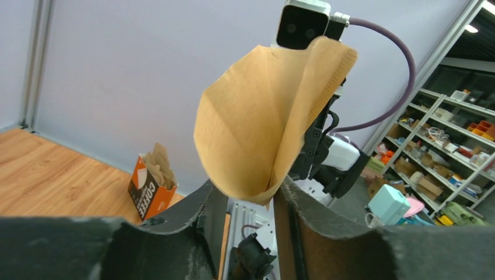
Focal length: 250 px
Query: How distant is the paper at pixel (262,104) from the gripper fingertips? (in cm) Answer in a sentence.
Result: Distance is 4.8 centimeters.
